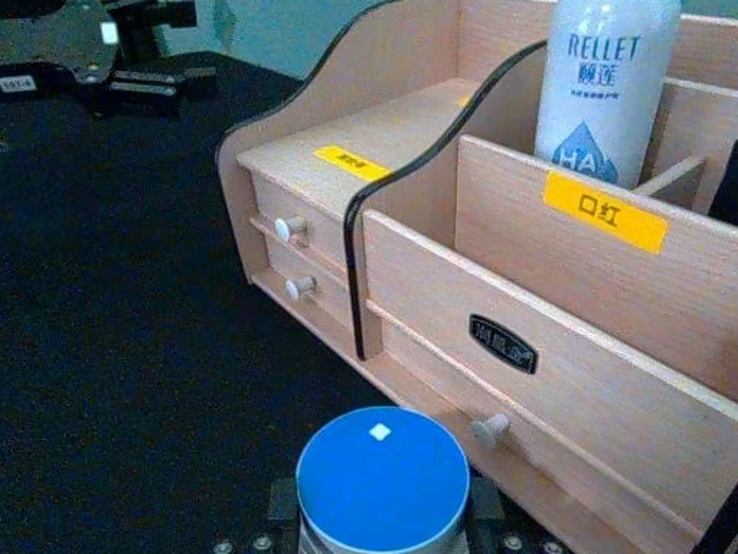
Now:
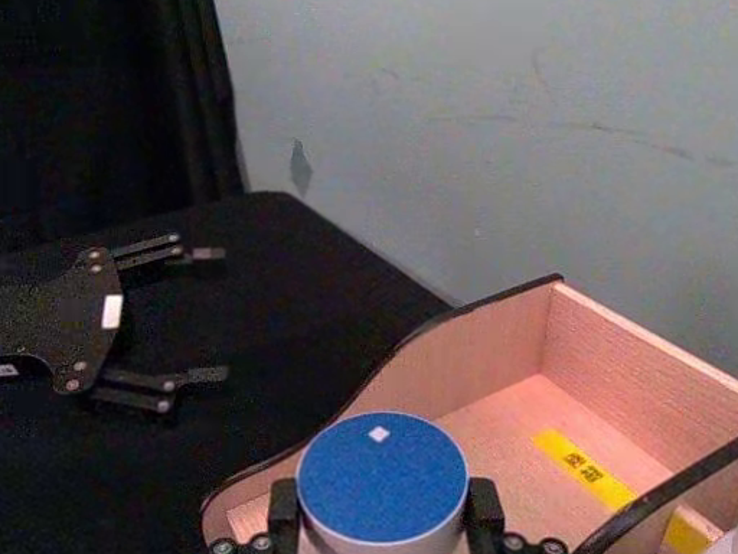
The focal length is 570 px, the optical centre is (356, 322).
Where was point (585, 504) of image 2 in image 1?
hidden
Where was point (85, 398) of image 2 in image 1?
[104, 89]
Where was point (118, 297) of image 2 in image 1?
[112, 24]
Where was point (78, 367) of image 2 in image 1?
[92, 68]
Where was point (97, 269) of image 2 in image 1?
[86, 7]
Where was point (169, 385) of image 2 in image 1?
[171, 80]
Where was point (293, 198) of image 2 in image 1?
[218, 53]
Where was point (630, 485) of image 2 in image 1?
hidden
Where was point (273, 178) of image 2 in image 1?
[194, 40]
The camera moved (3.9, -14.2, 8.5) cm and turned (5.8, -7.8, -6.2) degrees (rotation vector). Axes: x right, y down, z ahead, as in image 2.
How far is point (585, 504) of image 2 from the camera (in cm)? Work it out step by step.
Same point in image 1: hidden, so can't triangulate
Depth by eye ≈ 22.7 cm
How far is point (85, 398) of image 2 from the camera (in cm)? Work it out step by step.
Same point in image 1: (104, 89)
Lens distortion: small
With the camera's turn undone = (104, 89) rotated by (-5.8, 7.8, 6.2) degrees = (220, 143)
Disparity in y = 143 - 398 = -255 px
Pixels from centre = 143 - 322 = -179 px
Depth = (focal length · move down - pixels from centre · move ahead) / disparity = (570 · (-14.2) - (-179) · 8.5) / (-255) = (-8094 - (-1521.5)) / (-255) = -6572.5 / (-255) = 25.8 cm
